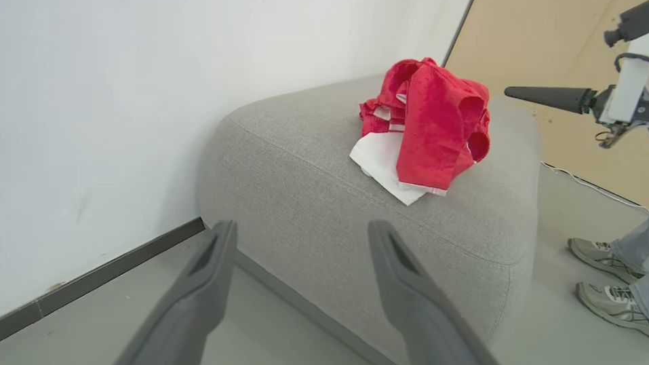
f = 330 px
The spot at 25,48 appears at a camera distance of 324 millimeters.
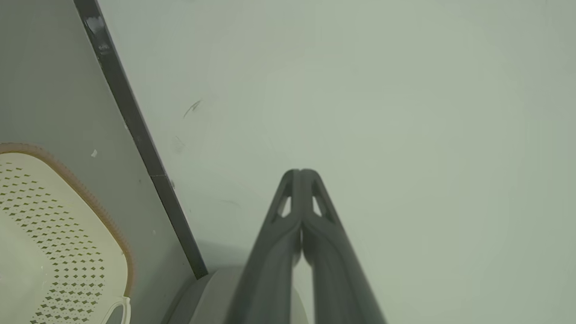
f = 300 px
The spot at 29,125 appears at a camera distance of 461 millimeters.
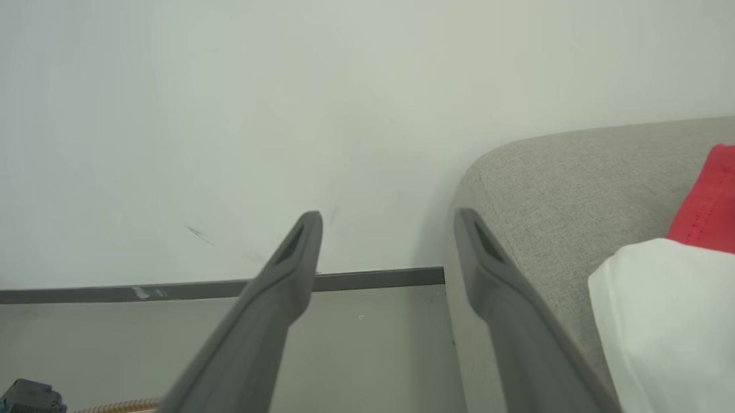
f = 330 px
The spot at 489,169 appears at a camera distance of 353 millimeters.
